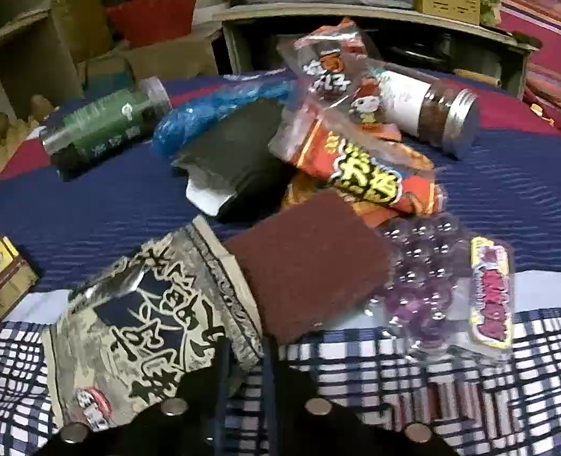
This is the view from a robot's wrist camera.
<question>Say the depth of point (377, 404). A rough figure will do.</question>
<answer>Its depth is about 5 inches.</answer>
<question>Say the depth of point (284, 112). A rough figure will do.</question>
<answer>Its depth is about 8 inches.</answer>
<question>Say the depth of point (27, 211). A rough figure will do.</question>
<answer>Its depth is about 10 inches.</answer>
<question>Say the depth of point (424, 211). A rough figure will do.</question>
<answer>Its depth is about 7 inches.</answer>
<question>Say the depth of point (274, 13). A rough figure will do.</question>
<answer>Its depth is about 24 inches.</answer>
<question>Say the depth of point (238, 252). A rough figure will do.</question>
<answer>Its depth is about 6 inches.</answer>
